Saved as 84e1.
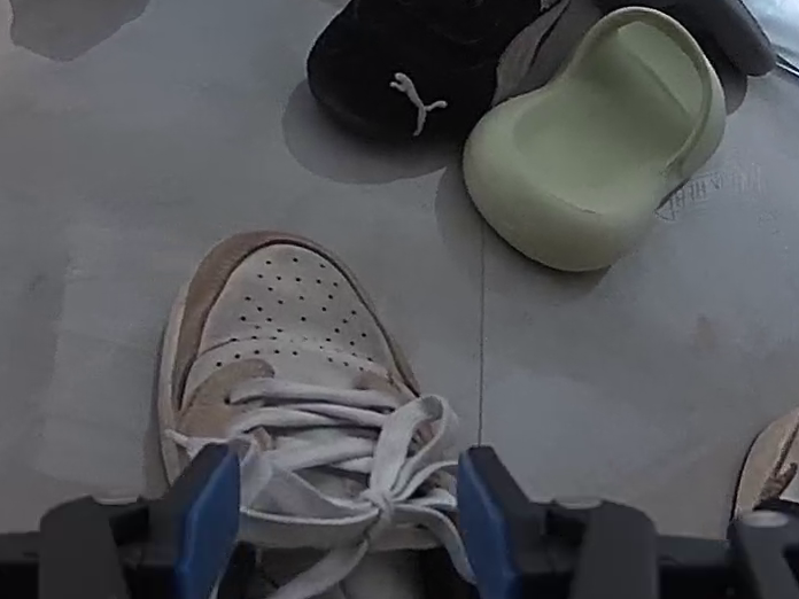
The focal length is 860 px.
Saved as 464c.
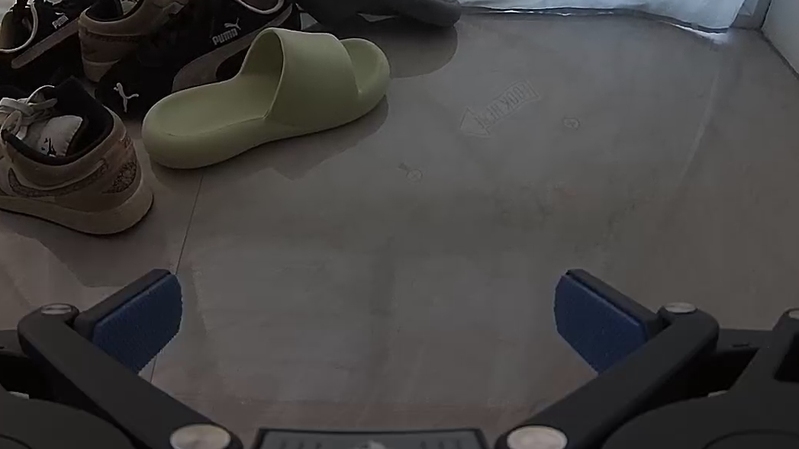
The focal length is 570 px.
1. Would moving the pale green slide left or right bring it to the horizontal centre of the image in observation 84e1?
left
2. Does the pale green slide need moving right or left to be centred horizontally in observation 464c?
right
